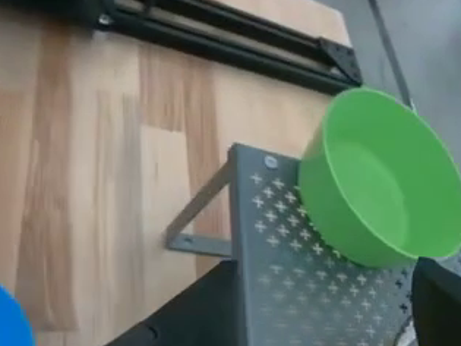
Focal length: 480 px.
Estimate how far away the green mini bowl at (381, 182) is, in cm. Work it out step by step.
Real size: about 11.4 cm
Opposite edges: (366, 90), (395, 265)
Size in pixels = sqrt((395 - 366)^2 + (265 - 90)^2) = 177 px
Depth = focal length * real size / size in pixels = 480 * 11.4 / 177 = 30.9 cm
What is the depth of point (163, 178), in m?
0.414
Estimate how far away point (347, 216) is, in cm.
26.4
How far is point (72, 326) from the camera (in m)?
0.321
